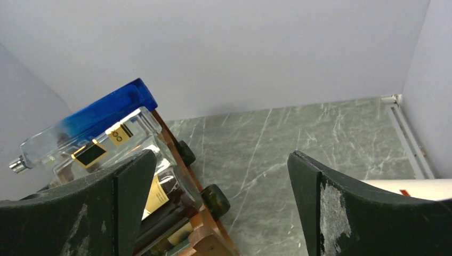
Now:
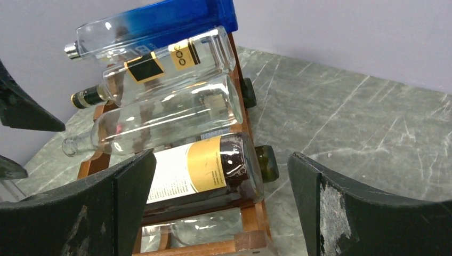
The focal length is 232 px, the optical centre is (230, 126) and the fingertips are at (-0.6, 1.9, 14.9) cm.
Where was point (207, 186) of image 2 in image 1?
[156, 206]
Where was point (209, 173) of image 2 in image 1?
[155, 196]
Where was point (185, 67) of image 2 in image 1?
[122, 142]
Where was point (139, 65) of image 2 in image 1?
[85, 152]
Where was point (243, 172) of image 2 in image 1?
[177, 186]
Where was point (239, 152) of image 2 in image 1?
[172, 176]
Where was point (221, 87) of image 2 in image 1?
[153, 146]
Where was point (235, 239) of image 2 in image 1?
[190, 239]
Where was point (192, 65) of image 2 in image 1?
[127, 138]
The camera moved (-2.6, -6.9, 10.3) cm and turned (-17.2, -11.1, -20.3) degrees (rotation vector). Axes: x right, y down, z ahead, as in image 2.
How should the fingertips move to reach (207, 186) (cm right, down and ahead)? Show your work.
In image 1: (156, 206)
Lens distortion: small
Corrected for the turn = (156, 206) rotated by (17.2, 11.1, 20.3) degrees = (195, 113)
Shift in y = 113 − 186 = -73 px
Pixels from centre = 113 − 126 = -13 px
Depth = (focal length × move down − pixels from centre × move ahead) / shift = (232 × (-6.9) − (-13) × 10.3) / (-73) = (-1600.8 − (-133.9)) / (-73) = -1466.9 / (-73) = 20.1 cm
Right of the camera = (x − centre x) × depth / focal length = (207 − 230) × 20.1 / 232 = -2.0 cm
Down from the camera = (y − centre y) × depth / focal length = (186 − 126) × 20.1 / 232 = 5.2 cm
From the fingertips = (right, down, depth) − fingertips = (-2.0, 5.2, 20.1) − (-0.6, 1.9, 14.9) = (-1.4, 3.3, 5.2) cm
Between the fingers? no
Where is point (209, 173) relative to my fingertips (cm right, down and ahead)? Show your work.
In image 1: (155, 196)
Lens distortion: small
Corrected for the turn = (155, 196) rotated by (17.2, 11.1, 20.3) degrees = (197, 104)
Shift in y = 104 − 173 = -69 px
Pixels from centre = 104 − 126 = -22 px
Depth = (focal length × move down − pixels from centre × move ahead) / shift = (232 × (-6.9) − (-22) × 10.3) / (-69) = (-1600.8 − (-226.6)) / (-69) = -1374.2 / (-69) = 19.9 cm
Right of the camera = (x − centre x) × depth / focal length = (209 − 230) × 19.9 / 232 = -1.8 cm
Down from the camera = (y − centre y) × depth / focal length = (173 − 126) × 19.9 / 232 = 4.0 cm
From the fingertips = (right, down, depth) − fingertips = (-1.8, 4.0, 19.9) − (-0.6, 1.9, 14.9) = (-1.2, 2.1, 5.0) cm
Between the fingers? no
